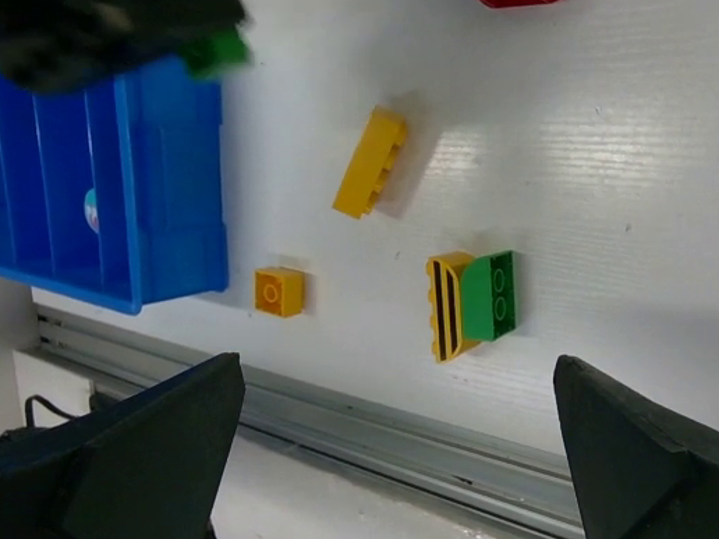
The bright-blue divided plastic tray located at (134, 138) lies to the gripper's left.
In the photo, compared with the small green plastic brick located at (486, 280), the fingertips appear lower.
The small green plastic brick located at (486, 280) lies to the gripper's right.
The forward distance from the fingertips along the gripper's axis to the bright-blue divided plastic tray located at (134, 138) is 237 mm.
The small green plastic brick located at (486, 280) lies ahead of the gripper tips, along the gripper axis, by 117 mm.
